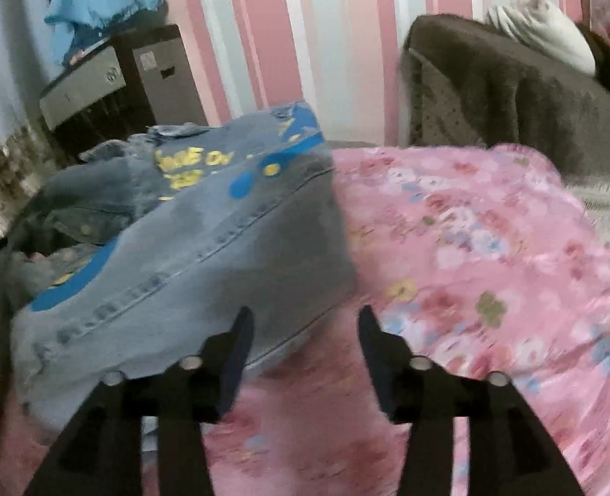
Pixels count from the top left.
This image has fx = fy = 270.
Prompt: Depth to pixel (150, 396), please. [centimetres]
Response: 6.2 centimetres from the camera.

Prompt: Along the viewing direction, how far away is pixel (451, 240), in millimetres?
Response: Roughly 223 millimetres.

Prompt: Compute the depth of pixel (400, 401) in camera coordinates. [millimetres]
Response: It's roughly 67 millimetres from the lens.

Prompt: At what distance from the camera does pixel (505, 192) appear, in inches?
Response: 9.7 inches.

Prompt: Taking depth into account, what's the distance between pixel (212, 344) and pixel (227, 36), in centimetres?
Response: approx 80.5 centimetres

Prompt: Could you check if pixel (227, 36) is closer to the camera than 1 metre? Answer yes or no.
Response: yes

